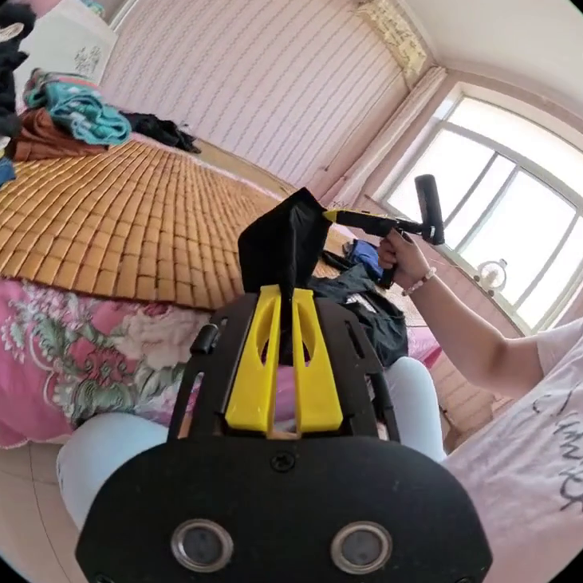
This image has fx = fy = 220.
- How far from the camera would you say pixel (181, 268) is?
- 40.4 cm
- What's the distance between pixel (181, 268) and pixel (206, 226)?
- 24.2 cm
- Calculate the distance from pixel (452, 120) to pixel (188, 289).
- 417.5 cm
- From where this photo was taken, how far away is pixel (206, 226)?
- 60.0 cm
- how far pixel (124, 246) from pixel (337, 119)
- 328.0 cm
